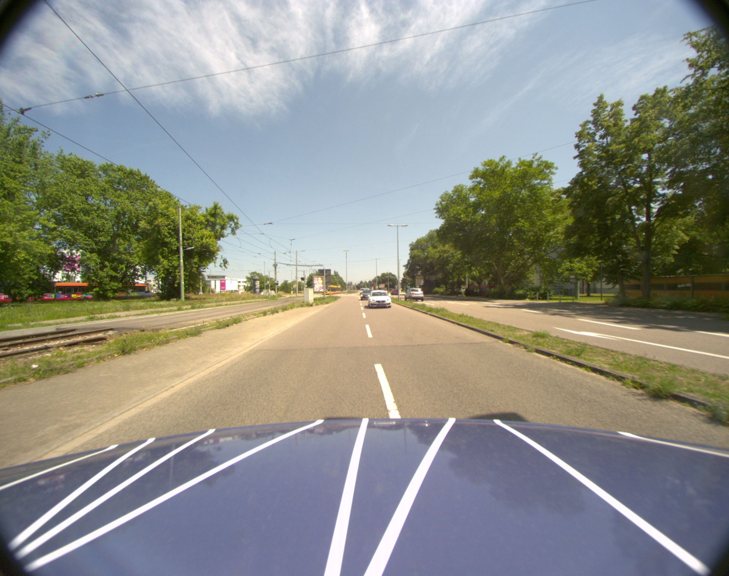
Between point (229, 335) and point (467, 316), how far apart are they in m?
12.1

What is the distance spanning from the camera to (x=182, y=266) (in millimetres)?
27915

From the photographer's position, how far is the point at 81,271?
37802 mm

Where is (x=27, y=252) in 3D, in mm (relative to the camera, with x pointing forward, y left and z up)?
(20888, 27595, 3139)

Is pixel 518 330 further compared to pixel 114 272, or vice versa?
pixel 114 272

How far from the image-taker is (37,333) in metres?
9.91

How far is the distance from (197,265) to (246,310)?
14819 mm

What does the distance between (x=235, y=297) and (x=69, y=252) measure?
73.3ft

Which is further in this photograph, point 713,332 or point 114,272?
point 114,272

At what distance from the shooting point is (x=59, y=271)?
37.2 metres

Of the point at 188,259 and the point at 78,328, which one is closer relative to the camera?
the point at 78,328

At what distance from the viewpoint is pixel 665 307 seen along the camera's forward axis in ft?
53.4

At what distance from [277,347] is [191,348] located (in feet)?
8.05

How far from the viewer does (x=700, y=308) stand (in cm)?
1449

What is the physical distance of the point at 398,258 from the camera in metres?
29.1

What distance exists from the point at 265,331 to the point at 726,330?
17887mm

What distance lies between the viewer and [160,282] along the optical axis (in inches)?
1245

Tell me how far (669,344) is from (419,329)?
7.24 m

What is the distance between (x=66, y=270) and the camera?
121ft

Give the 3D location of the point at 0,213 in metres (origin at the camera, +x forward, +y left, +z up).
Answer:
(20.74, 29.62, 6.31)

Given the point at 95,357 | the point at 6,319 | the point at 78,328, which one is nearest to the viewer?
the point at 95,357

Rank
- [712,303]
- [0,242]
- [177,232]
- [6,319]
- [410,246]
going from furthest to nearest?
[410,246] → [177,232] → [0,242] → [712,303] → [6,319]

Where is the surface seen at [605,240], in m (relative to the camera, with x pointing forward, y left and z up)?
(20.30, -18.97, 4.02)
